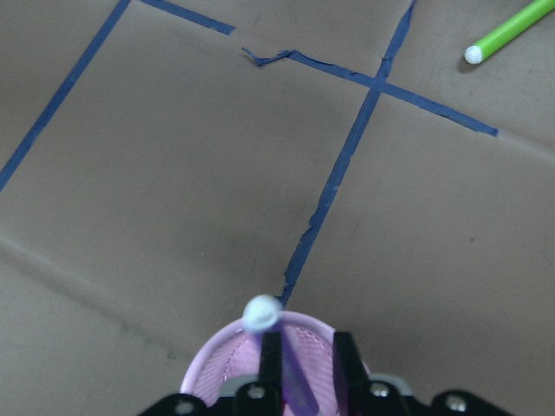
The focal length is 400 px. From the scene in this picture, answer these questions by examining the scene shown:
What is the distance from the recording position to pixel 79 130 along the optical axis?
0.327m

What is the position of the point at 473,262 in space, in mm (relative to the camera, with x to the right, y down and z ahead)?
(138, 39, 289)

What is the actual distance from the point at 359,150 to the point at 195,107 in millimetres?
138

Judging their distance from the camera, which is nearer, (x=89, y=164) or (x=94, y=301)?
(x=94, y=301)

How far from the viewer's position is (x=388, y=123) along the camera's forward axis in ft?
1.056

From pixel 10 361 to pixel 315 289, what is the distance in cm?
21.7

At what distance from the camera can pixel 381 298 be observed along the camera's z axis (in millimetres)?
283

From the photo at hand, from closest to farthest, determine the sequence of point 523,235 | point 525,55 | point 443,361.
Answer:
point 443,361 < point 523,235 < point 525,55

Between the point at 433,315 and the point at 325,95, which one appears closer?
the point at 433,315

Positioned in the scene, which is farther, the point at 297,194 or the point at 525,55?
the point at 525,55

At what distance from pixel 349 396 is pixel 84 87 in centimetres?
32.8

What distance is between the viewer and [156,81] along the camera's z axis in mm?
339

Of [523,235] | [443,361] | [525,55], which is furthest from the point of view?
[525,55]

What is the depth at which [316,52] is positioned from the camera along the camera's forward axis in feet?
1.126

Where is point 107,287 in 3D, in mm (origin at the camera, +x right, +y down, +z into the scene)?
(-125, 58, 289)

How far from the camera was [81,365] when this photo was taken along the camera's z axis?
27.4 centimetres

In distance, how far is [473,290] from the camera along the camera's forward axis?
11.14 inches

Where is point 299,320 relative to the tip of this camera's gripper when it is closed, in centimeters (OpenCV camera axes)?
(-0.3, -0.5, 3.1)

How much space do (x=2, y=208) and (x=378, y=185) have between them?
0.954ft

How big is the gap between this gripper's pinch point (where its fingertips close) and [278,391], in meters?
0.048

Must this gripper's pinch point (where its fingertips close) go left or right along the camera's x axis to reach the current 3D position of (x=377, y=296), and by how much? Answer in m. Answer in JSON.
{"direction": "right", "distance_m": 0.056}

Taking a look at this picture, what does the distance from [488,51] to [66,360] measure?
1.306 ft

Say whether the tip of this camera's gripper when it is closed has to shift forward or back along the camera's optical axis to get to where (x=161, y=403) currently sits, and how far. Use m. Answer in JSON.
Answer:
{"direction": "back", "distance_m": 0.054}

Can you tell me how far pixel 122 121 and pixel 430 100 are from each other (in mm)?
252

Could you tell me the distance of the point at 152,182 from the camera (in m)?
0.312

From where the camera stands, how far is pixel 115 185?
31.2 centimetres

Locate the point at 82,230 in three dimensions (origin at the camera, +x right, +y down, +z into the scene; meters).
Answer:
(-0.149, 0.018, 0.302)
